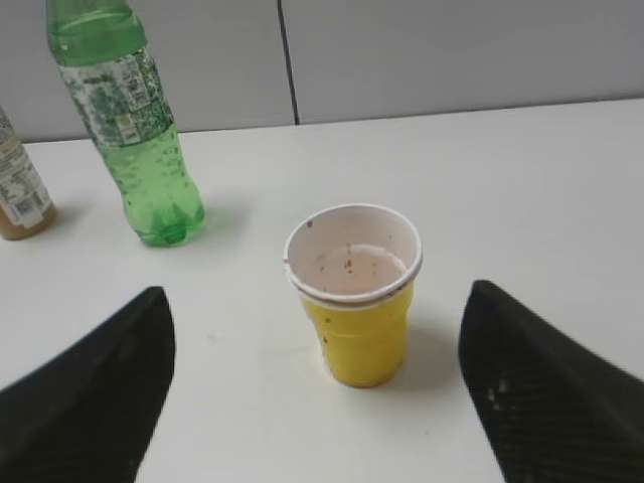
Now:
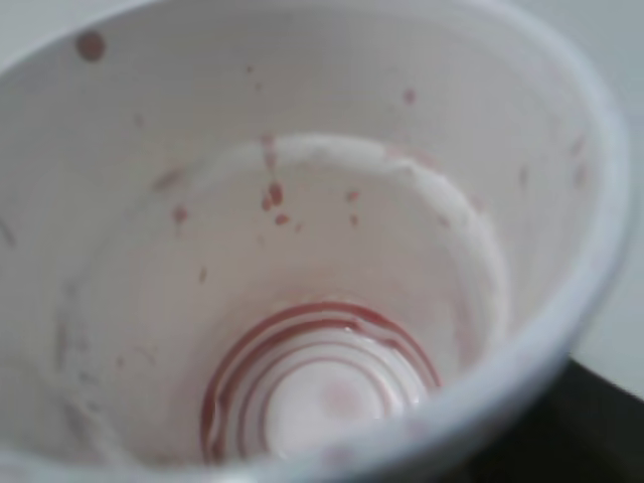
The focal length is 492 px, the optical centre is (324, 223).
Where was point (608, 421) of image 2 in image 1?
on the gripper
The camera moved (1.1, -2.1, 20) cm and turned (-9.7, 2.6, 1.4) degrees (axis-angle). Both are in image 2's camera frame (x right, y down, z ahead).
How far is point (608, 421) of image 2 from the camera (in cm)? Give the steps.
Match in image 1: it moves with the camera, so can't triangulate
Estimated depth: about 6.7 cm
